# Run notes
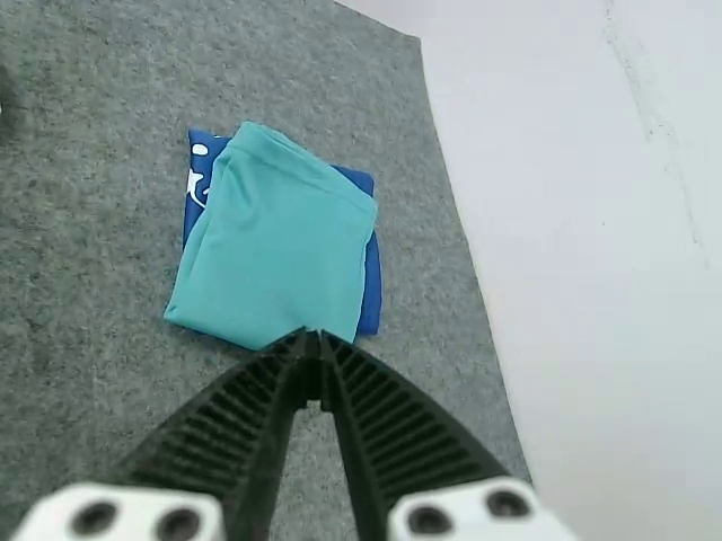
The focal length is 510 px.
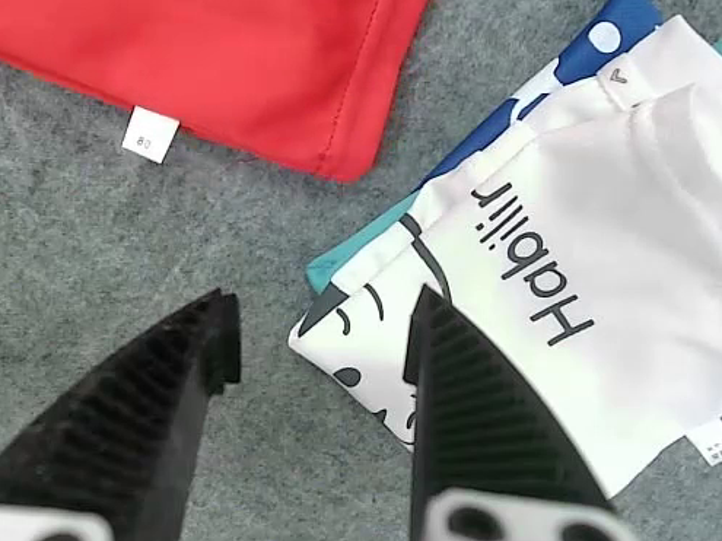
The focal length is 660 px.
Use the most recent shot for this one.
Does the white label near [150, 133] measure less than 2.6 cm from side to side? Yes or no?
Yes
